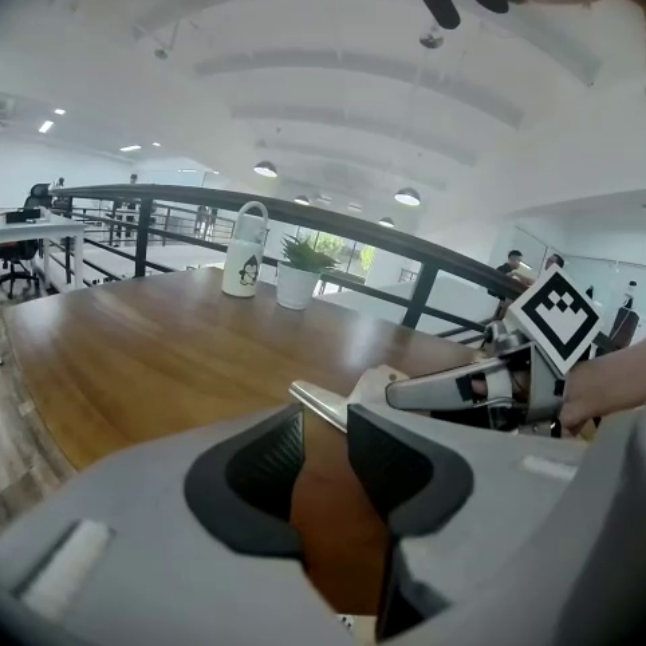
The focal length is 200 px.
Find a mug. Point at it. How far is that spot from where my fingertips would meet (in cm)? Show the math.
Where the fingertips would meet: at (339, 399), depth ≈ 11.0 cm
Mug: at (245, 249), depth ≈ 40.9 cm
Ahead = object depth - fingertip depth = 40.9 - 11.0 = 29.9 cm
Right of the fingertips ≈ -17.9 cm
Down from the fingertips ≈ -17.4 cm
Distance = sqrt(ahead^2 + right^2 + down^2) = sqrt(29.9^2 + (-17.9)^2 + (-17.4)^2) = 39.0 cm
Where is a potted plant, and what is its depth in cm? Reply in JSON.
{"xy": [302, 270], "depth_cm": 43.1}
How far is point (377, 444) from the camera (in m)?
0.082
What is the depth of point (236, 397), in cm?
18.3
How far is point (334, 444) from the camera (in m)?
0.161
